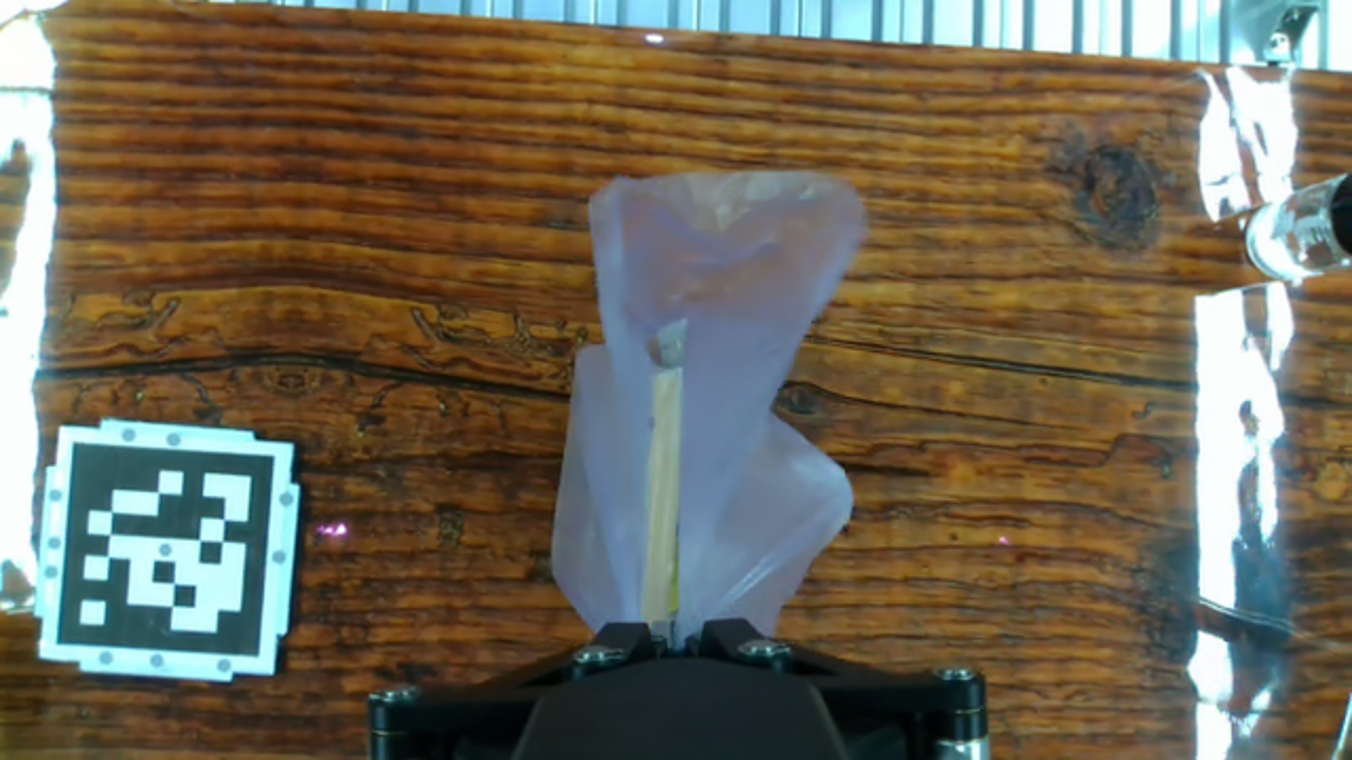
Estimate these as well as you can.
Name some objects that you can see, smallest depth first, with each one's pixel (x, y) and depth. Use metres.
clear glass bottle: [1300, 237]; 0.689 m
black and white fiducial marker: [165, 549]; 0.695 m

